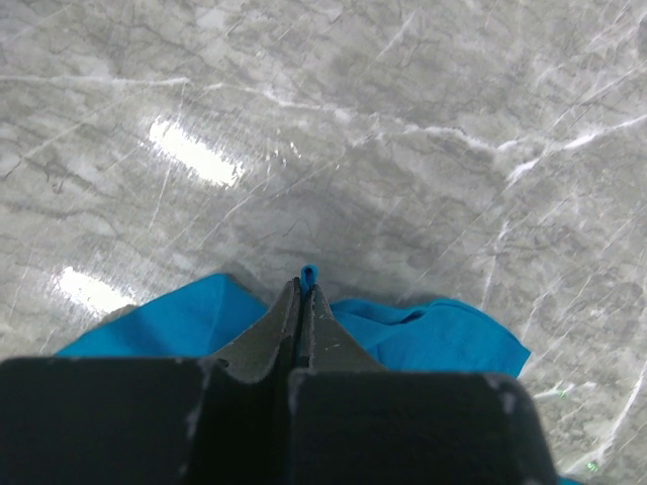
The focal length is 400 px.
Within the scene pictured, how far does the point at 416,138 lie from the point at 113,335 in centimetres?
17.1

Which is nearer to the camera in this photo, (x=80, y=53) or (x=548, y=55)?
(x=80, y=53)

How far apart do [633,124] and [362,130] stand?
15.7 centimetres

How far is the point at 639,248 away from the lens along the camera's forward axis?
0.229 m

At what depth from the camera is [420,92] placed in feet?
0.638

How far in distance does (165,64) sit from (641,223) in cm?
26.9

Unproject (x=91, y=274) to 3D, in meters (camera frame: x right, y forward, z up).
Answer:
(-0.104, 0.177, -0.013)

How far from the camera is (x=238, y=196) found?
0.605 feet

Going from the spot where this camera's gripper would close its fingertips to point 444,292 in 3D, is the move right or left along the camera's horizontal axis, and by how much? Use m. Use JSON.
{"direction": "right", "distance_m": 0.071}

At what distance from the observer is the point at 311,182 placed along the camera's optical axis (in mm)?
190

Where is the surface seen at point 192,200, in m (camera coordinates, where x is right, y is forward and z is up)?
(-0.059, 0.181, 0.020)

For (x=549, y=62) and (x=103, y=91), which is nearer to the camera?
(x=103, y=91)

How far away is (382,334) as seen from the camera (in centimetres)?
19.9

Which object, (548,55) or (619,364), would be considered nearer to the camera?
(548,55)

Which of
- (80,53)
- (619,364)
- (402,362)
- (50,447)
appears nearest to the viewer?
(50,447)

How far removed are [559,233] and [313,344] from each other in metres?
0.189

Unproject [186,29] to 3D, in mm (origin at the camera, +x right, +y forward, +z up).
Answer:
(-60, 172, 95)

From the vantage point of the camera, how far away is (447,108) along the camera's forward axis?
0.198 m

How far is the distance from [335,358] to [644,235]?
0.786 feet

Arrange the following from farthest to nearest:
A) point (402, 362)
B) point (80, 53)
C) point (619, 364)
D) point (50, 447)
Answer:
point (619, 364), point (402, 362), point (80, 53), point (50, 447)

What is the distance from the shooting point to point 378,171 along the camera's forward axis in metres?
0.195

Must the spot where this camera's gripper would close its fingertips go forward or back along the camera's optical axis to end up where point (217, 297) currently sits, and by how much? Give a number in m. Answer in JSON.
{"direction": "forward", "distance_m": 0.036}

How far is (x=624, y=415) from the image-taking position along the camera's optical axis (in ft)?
0.792

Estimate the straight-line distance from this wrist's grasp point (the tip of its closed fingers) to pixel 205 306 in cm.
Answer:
6.1

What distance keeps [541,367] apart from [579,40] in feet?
0.590

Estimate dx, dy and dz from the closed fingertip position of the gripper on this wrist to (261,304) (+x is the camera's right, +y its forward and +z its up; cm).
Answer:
(-2.3, 4.1, -1.1)

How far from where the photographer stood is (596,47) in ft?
0.686
